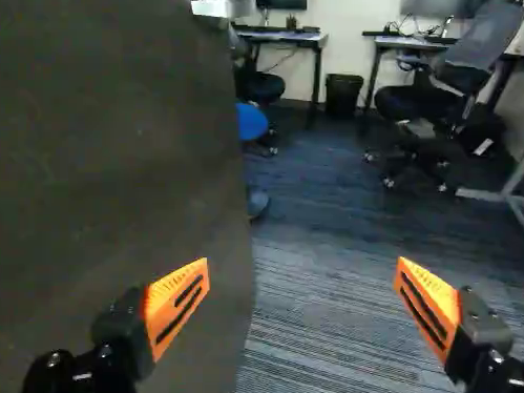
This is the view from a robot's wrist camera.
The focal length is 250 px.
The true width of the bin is thirty-two centimetres.
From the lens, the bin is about two hundred fifty centimetres away.
